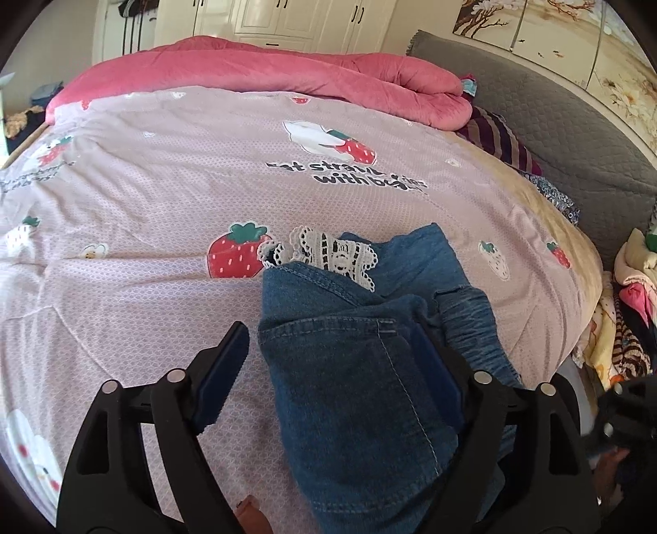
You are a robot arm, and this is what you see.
camera distance the point at <407, 86> minus the point at <142, 332> (inches)	29
the point at <142, 332> distance from the point at <226, 369> (inches)	4
nearer to lens (the point at <417, 263> / the point at <226, 369>)	point at <226, 369>
deeper of the point at <511, 343> and the point at <271, 125>	point at <271, 125>
the point at <329, 426> camera depth (inches)	4
the point at <417, 263> to the point at <271, 125> straight line (inches)	13
